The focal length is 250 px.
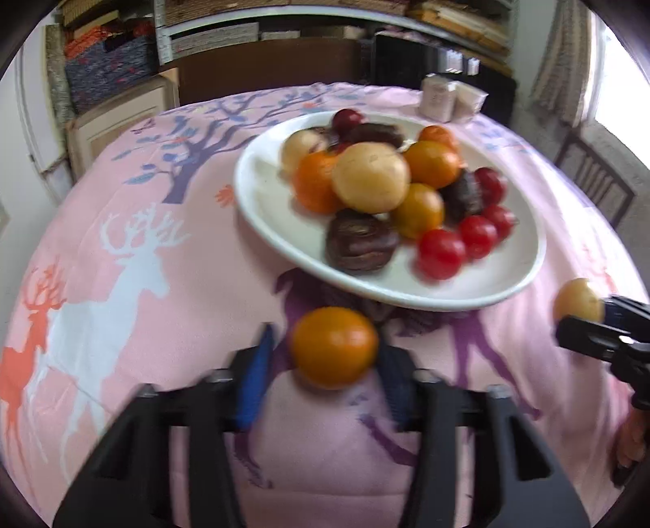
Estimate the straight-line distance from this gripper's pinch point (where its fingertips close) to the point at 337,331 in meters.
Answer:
0.034

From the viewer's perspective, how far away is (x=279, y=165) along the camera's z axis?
0.675ft

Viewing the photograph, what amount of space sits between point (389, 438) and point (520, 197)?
0.741 ft

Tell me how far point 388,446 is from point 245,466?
2.64 inches

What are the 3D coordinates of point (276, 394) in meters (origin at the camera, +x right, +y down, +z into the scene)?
(-0.021, 0.061, 0.108)

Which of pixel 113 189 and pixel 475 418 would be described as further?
pixel 113 189

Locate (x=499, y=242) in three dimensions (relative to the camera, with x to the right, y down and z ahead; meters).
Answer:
(0.138, -0.020, 0.157)

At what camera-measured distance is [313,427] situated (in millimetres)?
99

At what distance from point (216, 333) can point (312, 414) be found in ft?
0.218

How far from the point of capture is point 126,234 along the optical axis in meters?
0.163

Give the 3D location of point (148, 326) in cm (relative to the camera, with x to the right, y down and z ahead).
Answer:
(-10.3, 3.5, 12.1)

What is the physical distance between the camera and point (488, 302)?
0.335 ft

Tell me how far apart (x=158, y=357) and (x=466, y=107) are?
565 mm

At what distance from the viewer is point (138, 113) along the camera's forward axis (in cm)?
71.1

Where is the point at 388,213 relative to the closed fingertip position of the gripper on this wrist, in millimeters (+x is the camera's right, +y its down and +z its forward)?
(42, -68, 20)

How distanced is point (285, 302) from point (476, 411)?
11.0cm

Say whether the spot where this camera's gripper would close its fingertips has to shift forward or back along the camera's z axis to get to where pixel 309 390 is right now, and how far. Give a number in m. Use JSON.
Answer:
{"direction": "back", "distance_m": 0.020}

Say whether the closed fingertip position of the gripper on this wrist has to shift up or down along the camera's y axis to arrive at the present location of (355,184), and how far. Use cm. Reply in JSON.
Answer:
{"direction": "up", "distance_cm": 7.8}

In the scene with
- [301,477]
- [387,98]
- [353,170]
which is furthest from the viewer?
[387,98]

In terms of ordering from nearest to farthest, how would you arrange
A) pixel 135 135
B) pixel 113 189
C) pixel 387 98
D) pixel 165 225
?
pixel 165 225, pixel 113 189, pixel 135 135, pixel 387 98

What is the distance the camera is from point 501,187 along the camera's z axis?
168 mm

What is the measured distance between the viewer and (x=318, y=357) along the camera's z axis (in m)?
0.095

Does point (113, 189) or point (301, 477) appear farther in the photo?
point (113, 189)

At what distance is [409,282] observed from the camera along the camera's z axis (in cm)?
14.0

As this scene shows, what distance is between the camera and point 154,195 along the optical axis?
0.203 meters

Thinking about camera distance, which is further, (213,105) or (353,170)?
(213,105)

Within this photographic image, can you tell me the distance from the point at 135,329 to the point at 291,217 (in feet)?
0.423
